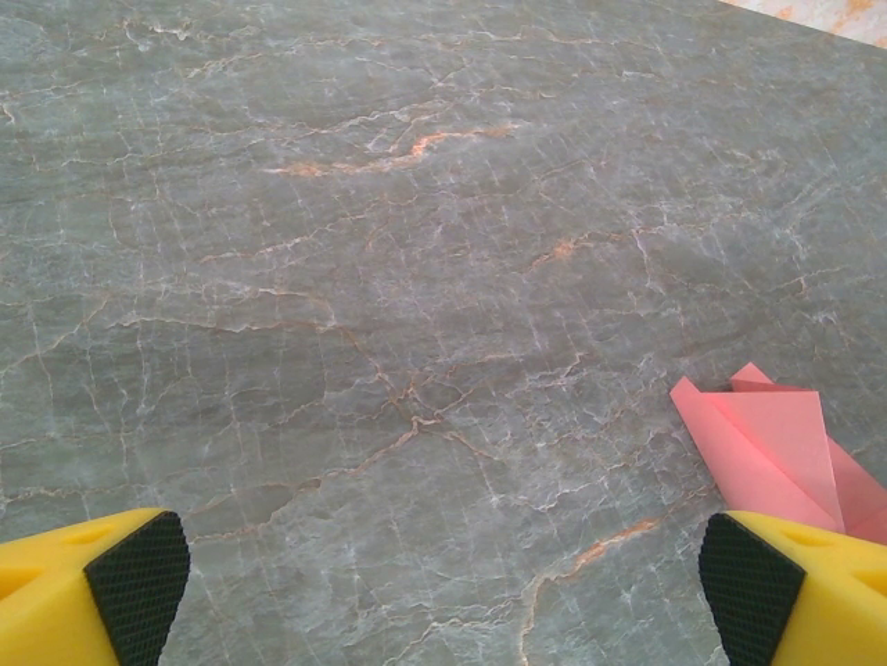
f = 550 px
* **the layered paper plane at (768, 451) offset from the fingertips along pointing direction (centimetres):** 15.8
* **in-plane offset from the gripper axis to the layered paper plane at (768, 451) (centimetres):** 16.7 right / 10.3 down
